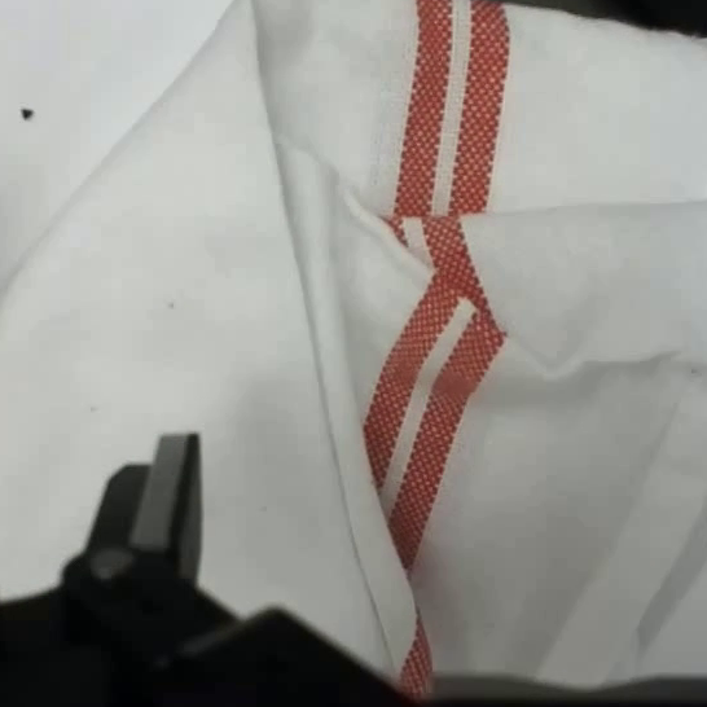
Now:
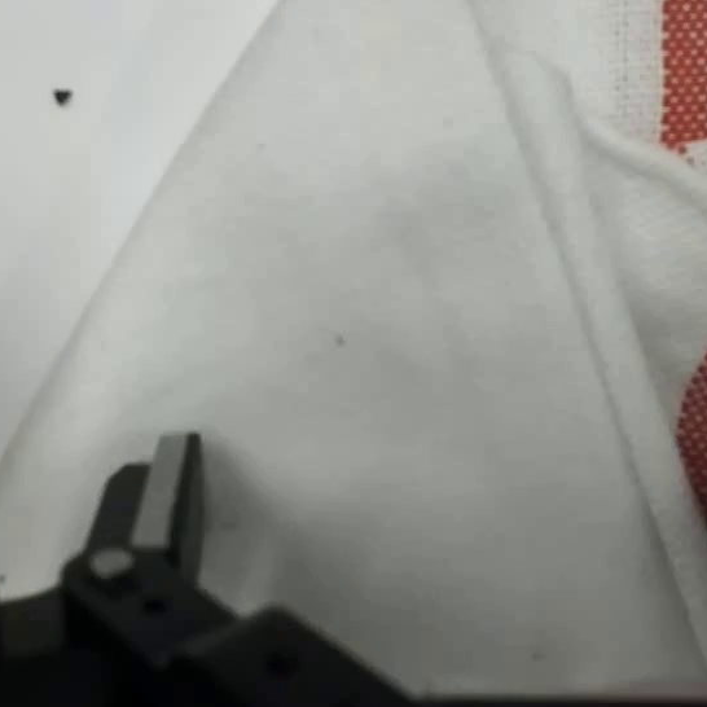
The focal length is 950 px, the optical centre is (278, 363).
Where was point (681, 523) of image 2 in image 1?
[361, 444]
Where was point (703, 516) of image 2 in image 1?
[379, 442]
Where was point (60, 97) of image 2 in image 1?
[25, 114]
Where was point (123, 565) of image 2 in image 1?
on the gripper
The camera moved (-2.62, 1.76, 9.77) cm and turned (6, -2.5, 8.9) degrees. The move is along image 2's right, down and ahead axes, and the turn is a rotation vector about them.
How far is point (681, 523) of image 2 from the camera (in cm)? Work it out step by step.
Match in image 1: (361, 444)
Lens distortion: small
Without the rotation = (361, 444) rotated by (-6, 2.5, -8.9) degrees = (424, 528)
Disparity in x = 424 − 681 = -257 px
Pixels from centre = 424 − 278 = 146 px
Depth = (focal length × move right − pixels from centre × move ahead) ÷ disparity = (950 × (-2.62) − 146 × 9.77) ÷ (-257) = (-2489 − 1426.42) ÷ (-257) = -3915.42 ÷ (-257) = 15.2 cm
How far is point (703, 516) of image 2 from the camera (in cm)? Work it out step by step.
Match in image 1: (379, 442)
Lens distortion: small
Without the rotation = (379, 442) rotated by (-6, 2.5, -8.9) degrees = (442, 524)
Disparity in x = 442 − 703 = -261 px
Pixels from centre = 442 − 278 = 164 px
Depth = (focal length × move right − pixels from centre × move ahead) ÷ disparity = (950 × (-2.62) − 164 × 9.77) ÷ (-261) = (-2489 − 1602.28) ÷ (-261) = -4091.28 ÷ (-261) = 15.7 cm
